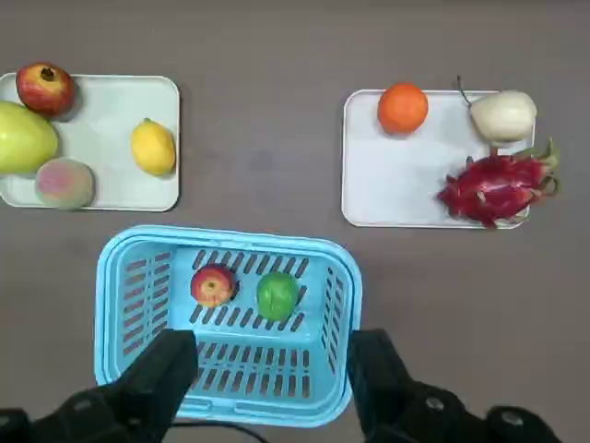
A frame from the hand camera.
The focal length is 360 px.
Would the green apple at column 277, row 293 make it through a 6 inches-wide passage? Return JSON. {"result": true}
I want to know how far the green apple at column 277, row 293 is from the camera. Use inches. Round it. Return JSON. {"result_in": 21}
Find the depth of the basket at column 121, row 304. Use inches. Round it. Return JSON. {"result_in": 18}
